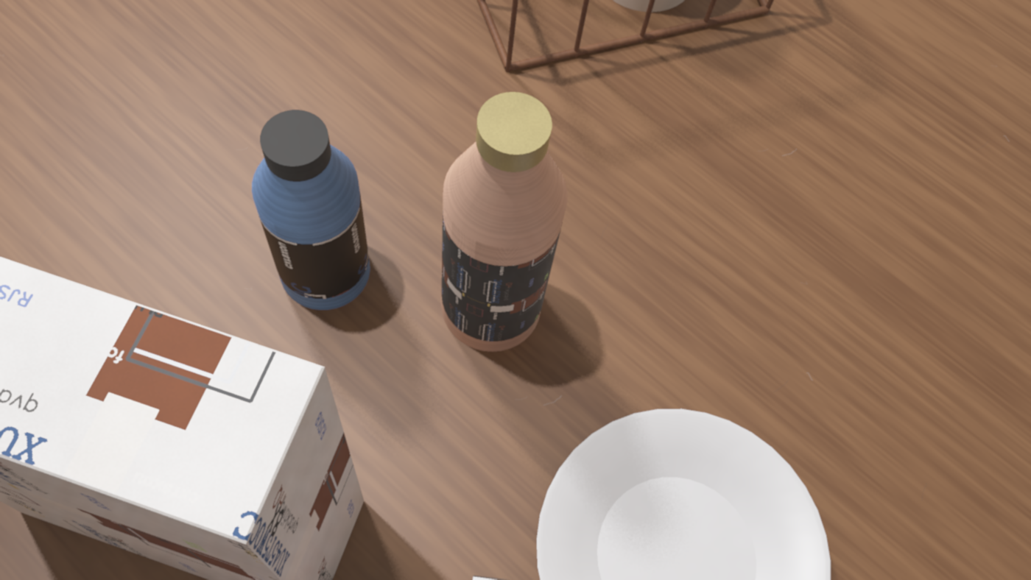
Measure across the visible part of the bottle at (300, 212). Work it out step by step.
Actual size ~ 4.8 cm
Edge pixels: (262, 225), (359, 193)
Size in pixels = sqrt((359 - 262)**2 + (225 - 193)**2) = 102 px
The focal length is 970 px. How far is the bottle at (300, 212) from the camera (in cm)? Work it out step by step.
Distance = focal length * actual size / size in pixels = 970 * 4.8 / 102 = 45.6 cm
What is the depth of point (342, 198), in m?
0.46
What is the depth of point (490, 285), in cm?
45.7
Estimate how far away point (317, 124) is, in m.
0.43
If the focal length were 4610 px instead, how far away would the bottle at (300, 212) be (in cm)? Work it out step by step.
Distance = focal length * actual size / size in pixels = 4610 * 4.8 / 102 = 216.9 cm
